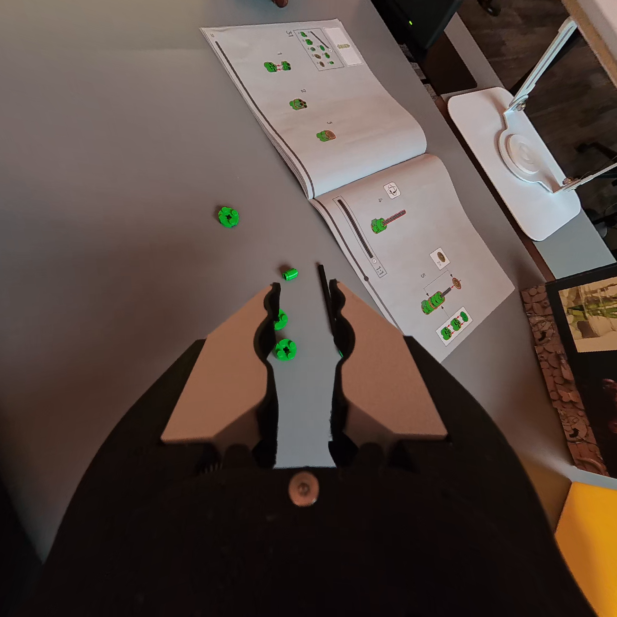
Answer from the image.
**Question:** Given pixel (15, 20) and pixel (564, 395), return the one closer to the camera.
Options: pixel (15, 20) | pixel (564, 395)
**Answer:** pixel (15, 20)

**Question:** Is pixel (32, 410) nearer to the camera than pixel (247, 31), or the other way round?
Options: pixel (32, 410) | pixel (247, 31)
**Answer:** pixel (32, 410)

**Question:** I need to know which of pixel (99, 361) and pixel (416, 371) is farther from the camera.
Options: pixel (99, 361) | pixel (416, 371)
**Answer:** pixel (99, 361)

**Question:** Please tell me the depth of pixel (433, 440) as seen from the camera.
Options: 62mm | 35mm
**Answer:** 62mm

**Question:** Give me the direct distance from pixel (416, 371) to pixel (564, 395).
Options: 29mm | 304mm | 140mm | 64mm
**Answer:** 304mm

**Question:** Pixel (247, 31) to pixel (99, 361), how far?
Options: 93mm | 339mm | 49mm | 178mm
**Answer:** 339mm

